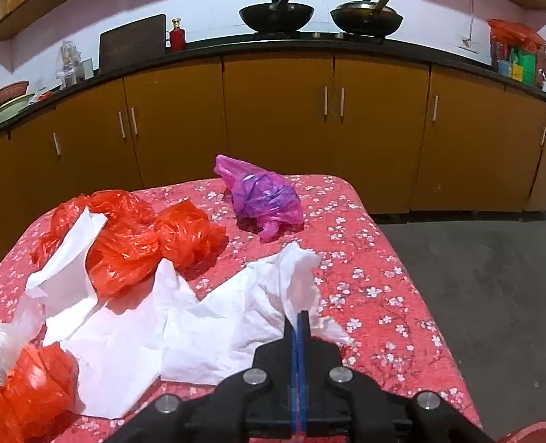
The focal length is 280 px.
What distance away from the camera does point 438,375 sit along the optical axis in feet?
0.459

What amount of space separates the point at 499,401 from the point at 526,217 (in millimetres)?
1339

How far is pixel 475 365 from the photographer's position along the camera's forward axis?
0.568 meters

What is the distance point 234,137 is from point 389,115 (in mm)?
582

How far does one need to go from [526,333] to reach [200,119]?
1385 millimetres

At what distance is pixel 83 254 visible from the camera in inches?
7.51

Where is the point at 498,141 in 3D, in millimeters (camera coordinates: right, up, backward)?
(1017, 409, -955)

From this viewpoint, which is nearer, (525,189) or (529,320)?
(529,320)

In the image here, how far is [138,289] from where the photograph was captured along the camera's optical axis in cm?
21.8

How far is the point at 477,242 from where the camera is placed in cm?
104.6

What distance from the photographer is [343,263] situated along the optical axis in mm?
247

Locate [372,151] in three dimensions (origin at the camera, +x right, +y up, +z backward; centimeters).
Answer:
(38.1, 27.9, -102.4)

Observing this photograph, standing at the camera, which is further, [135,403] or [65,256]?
[65,256]

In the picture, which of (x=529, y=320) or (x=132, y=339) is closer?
(x=132, y=339)

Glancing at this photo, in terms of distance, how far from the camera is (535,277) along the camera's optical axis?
0.803 m

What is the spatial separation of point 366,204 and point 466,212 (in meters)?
0.608

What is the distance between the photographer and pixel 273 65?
86.8 centimetres

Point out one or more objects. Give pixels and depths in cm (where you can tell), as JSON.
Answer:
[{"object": "crumpled white paper", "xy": [260, 301]}, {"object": "purple bag", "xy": [262, 195], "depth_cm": 27.3}]
